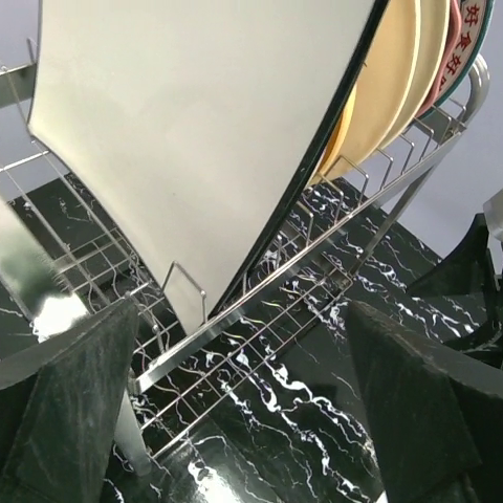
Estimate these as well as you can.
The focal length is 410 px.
> Out of the cream plate at x=440, y=25 and the rack at x=53, y=272, which is closer to the end effector? Return JSON.
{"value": "rack"}
